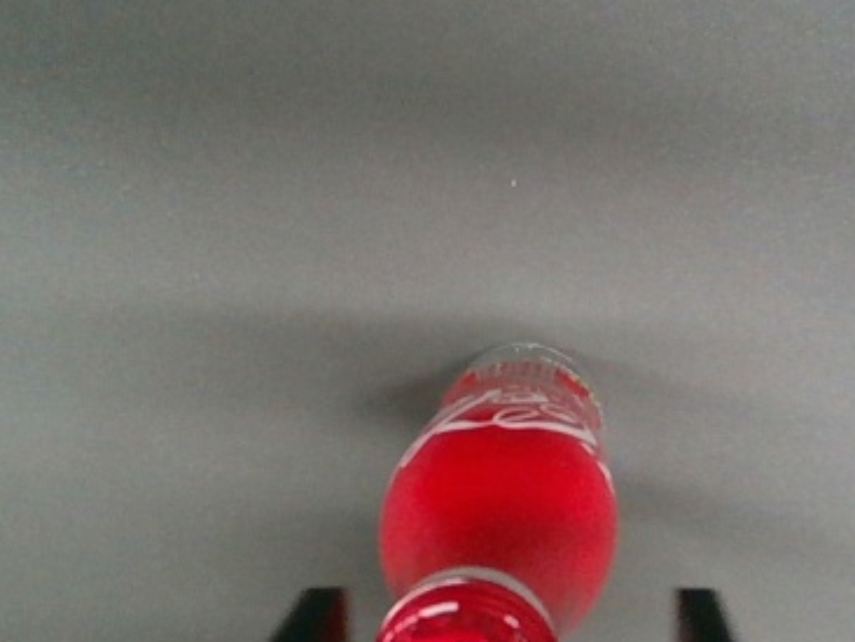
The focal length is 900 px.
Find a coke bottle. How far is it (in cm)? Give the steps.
Position in the image: (501, 505)
Edges: (379, 539), (587, 608)
Span in the image = sqrt((587 - 379)^2 + (608 - 539)^2) = 219 px
Real span ≈ 4.3 cm
Distance = focal length * real span / span in the image = 900 * 4.3 / 219 = 17.7 cm
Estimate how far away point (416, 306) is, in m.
0.29
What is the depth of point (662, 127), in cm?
28.8
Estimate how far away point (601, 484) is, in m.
0.18
